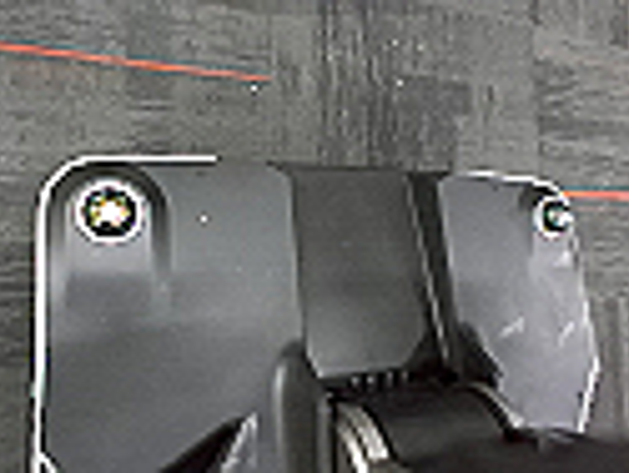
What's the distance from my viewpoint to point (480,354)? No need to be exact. 54 centimeters.
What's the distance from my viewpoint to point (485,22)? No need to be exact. 98 centimeters.
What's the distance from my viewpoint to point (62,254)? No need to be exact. 38 centimeters.
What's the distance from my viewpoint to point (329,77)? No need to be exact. 82 centimeters.
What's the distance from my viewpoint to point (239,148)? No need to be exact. 74 centimeters.
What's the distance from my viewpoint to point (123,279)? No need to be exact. 39 centimeters.
